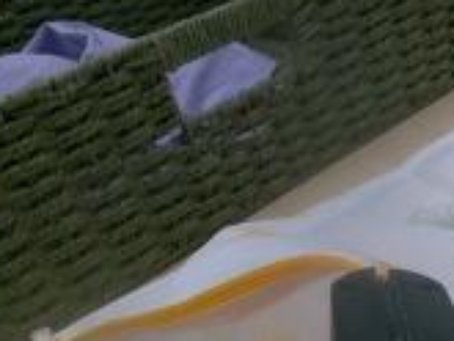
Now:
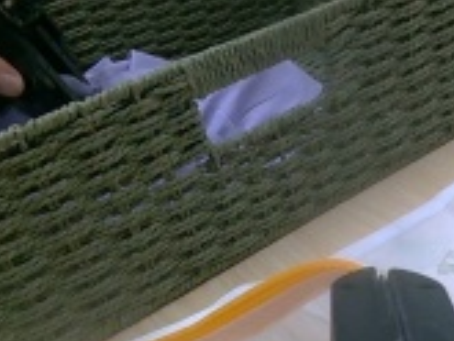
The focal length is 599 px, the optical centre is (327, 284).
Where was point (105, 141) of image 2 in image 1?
[81, 114]
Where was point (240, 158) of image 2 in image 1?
[213, 131]
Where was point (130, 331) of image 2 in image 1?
[114, 306]
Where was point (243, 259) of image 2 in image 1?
[221, 233]
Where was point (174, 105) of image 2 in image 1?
[146, 78]
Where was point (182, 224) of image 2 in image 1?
[160, 197]
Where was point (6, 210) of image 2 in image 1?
out of view
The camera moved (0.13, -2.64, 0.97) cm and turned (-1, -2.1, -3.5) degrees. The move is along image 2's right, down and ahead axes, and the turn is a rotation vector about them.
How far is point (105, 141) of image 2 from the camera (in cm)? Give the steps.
Same point in image 1: (81, 114)
Lens distortion: small
Without the rotation = (81, 114) rotated by (1, 2.1, 3.5) degrees = (116, 91)
Shift in y = 91 - 141 = -50 px
Pixels from centre = 91 - 284 = -193 px
Depth = (focal length * move down - pixels from centre * move ahead) / shift = (599 * (-2.64) - (-193) * 0.97) / (-50) = (-1581.36 - (-187.21)) / (-50) = -1394.15 / (-50) = 27.9 cm
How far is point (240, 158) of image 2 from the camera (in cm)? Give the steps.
Same point in image 1: (213, 131)
Lens distortion: small
Without the rotation = (213, 131) rotated by (1, 2.1, 3.5) degrees = (245, 115)
Shift in y = 115 - 158 = -43 px
Pixels from centre = 115 - 284 = -169 px
Depth = (focal length * move down - pixels from centre * move ahead) / shift = (599 * (-2.64) - (-169) * 0.97) / (-43) = (-1581.36 - (-163.93)) / (-43) = -1417.43 / (-43) = 33.0 cm
